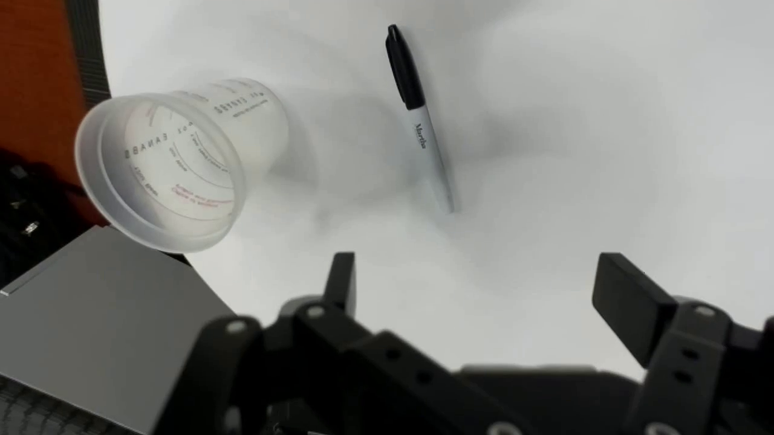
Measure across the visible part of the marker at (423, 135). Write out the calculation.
Physical size ~ 13.9 cm
Opposite edges: (391, 25), (446, 212)
Apparent size = sqrt((446 - 391)**2 + (212 - 25)**2) = 195 px
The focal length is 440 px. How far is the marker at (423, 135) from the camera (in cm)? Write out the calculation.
Distance from the camera = focal length * physical size / apparent size = 440 * 13.9 / 195 = 31.4 cm
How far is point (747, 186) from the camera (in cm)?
30.3
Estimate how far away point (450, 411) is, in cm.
7.3
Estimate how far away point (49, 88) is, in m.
1.13
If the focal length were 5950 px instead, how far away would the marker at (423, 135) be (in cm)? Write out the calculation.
Distance from the camera = focal length * physical size / apparent size = 5950 * 13.9 / 195 = 424.1 cm
